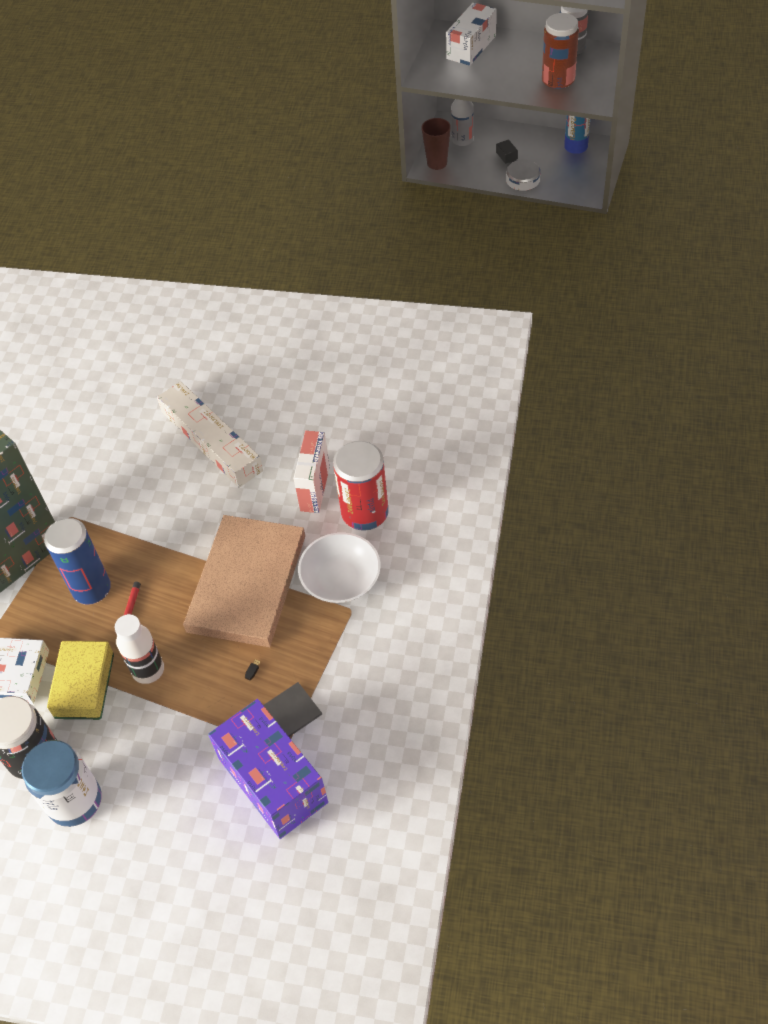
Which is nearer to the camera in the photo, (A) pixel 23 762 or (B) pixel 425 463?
(A) pixel 23 762

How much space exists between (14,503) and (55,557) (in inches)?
3.85

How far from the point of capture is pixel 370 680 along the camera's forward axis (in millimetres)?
1525

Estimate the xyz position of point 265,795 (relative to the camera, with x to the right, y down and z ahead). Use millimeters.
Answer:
(-134, 320, 1364)

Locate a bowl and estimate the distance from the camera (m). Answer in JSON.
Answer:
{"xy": [339, 567], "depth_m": 1.618}

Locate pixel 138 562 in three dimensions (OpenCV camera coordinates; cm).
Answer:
(-33.5, 6.9, 164.7)

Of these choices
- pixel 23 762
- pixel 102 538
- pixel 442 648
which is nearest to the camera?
pixel 23 762

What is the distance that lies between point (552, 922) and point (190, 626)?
0.867 m

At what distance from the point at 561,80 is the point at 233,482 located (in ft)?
5.110

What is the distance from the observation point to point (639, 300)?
2.790m

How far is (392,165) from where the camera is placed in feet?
10.223

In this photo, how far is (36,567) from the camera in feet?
5.423

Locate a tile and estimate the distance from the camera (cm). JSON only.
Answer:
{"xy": [293, 709], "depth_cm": 150.1}

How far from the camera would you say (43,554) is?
65.11 inches

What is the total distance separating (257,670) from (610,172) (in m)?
1.800

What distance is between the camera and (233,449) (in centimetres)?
170.6

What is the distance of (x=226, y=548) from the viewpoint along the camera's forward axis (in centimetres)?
162.4

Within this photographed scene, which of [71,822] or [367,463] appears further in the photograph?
[367,463]

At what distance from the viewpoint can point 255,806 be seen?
142.8 cm
